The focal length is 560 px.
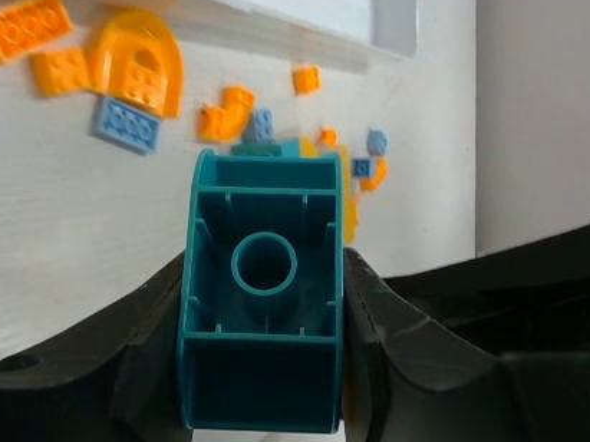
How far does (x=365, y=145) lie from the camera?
1.487ft

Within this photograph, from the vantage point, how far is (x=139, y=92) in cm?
23.3

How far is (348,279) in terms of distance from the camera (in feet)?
0.389

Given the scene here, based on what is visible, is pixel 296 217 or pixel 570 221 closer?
pixel 296 217

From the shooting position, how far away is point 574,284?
0.647 feet

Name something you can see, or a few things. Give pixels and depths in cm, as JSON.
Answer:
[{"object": "orange arch", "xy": [137, 63], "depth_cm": 23.7}, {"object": "teal brick", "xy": [266, 267], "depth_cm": 13.5}, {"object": "light blue plate", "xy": [128, 125], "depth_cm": 23.9}]

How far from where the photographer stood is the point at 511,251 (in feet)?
0.684

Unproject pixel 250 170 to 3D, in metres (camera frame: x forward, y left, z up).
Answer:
(0.142, 0.011, 0.013)

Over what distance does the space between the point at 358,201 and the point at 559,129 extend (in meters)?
0.440

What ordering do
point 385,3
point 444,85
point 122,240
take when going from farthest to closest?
point 444,85 > point 385,3 > point 122,240

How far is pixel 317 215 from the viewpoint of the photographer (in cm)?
13.5

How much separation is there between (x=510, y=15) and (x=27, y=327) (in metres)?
0.740

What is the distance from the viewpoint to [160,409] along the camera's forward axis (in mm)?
93

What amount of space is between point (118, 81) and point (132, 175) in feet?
0.137

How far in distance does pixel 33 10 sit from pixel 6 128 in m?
0.042

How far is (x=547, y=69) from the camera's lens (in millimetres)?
735

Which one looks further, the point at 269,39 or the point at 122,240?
the point at 269,39

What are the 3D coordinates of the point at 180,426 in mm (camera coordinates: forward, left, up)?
(109, 22, -39)
